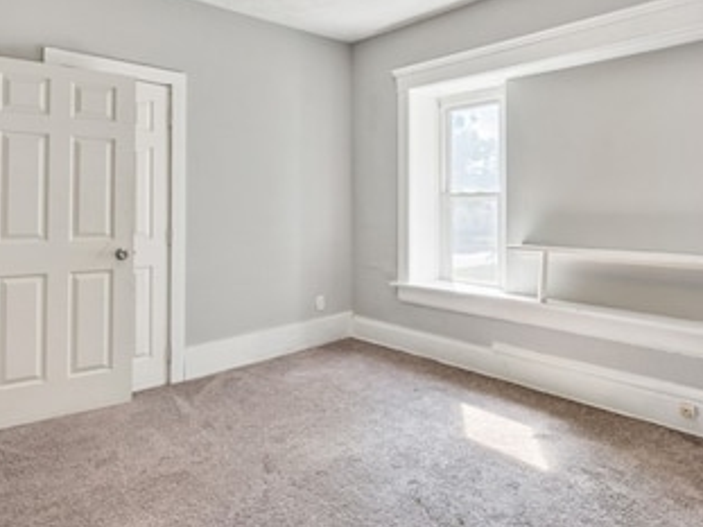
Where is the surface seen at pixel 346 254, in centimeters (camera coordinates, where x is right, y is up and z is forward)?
(1, 12, 504)

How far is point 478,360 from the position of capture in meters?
3.99

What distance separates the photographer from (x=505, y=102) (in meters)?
3.75

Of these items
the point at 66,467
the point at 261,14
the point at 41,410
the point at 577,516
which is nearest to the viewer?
the point at 577,516

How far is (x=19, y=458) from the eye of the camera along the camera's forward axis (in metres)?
3.03

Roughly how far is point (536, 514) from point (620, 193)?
1.92 meters

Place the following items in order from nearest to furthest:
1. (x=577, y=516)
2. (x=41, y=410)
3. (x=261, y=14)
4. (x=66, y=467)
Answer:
(x=577, y=516) → (x=66, y=467) → (x=41, y=410) → (x=261, y=14)

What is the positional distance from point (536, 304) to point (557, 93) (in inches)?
56.0

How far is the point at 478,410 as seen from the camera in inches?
129

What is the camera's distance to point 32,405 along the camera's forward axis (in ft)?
11.3

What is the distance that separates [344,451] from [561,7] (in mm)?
2888

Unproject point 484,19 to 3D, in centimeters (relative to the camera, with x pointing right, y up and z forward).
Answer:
(99, 178, 362)

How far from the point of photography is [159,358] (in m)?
4.05

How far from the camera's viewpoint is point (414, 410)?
333 centimetres

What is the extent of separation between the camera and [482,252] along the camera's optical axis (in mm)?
4246

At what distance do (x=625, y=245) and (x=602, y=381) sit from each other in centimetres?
82

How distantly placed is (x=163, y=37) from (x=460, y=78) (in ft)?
6.98

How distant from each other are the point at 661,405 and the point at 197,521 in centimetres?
237

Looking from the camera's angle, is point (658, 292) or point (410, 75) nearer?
point (658, 292)

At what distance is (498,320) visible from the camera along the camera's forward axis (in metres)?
3.81

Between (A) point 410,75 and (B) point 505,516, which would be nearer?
(B) point 505,516

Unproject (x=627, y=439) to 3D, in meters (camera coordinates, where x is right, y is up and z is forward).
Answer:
(1.45, -0.89, 2.80)
